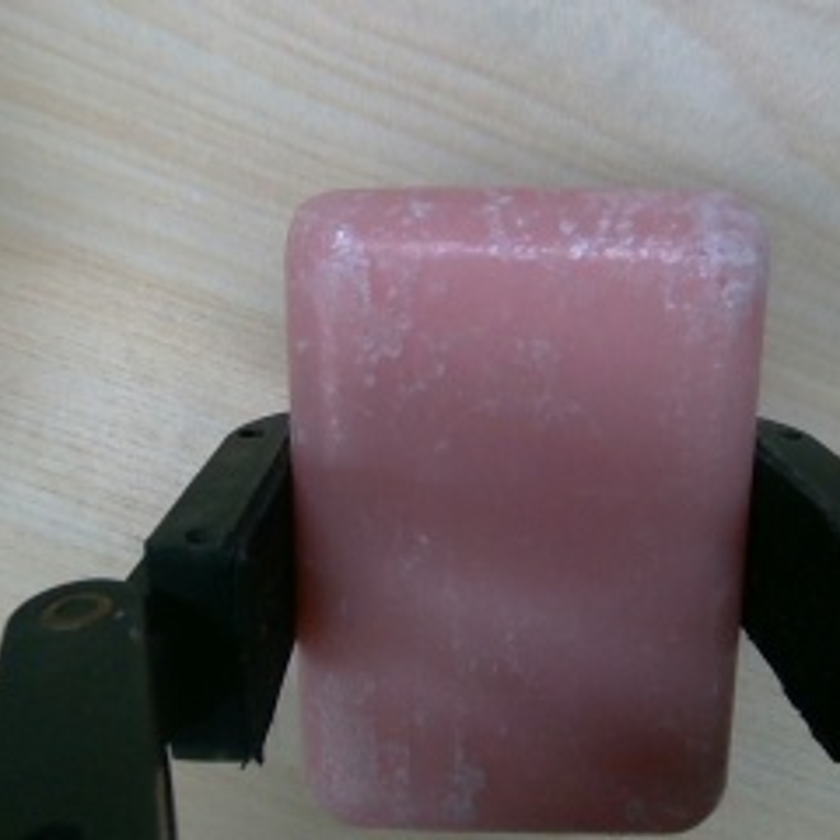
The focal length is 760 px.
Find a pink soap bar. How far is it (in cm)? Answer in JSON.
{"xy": [526, 323], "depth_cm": 7.7}
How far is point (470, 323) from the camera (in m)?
0.077
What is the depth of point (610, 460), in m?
0.080
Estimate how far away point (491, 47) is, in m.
0.122
